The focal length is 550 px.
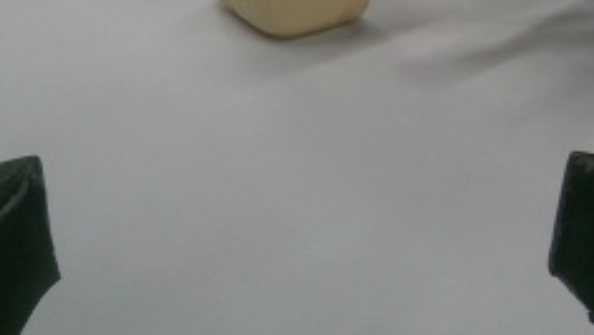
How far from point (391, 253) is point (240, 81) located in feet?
0.41

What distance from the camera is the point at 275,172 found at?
0.23 m

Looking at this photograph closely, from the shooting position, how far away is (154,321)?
0.554 feet

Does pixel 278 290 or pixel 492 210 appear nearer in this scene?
pixel 278 290

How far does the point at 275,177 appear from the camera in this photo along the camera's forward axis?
0.23 m

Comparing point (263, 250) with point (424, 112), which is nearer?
point (263, 250)

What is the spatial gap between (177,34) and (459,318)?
0.22m

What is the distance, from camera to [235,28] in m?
0.33

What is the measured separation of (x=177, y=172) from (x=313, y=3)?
0.458 ft

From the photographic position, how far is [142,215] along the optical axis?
0.664 ft

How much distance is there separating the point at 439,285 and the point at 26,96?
0.20 m

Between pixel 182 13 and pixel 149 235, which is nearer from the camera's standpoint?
pixel 149 235

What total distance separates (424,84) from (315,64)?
58 millimetres

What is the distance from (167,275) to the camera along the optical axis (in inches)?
7.19

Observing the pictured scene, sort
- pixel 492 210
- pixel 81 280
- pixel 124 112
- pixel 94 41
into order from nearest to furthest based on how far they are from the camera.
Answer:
pixel 81 280, pixel 492 210, pixel 124 112, pixel 94 41

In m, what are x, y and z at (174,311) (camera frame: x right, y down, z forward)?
(-0.039, 0.045, 0.173)

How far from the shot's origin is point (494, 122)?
273 mm

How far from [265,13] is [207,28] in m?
0.04

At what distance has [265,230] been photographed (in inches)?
8.00

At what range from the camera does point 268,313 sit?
17.6 centimetres

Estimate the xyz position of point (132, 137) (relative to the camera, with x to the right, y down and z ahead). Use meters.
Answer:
(-0.074, -0.014, 0.237)

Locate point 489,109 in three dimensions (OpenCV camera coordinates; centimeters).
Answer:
(9.5, -2.9, 28.1)

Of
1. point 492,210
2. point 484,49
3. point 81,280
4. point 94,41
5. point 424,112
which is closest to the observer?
point 81,280
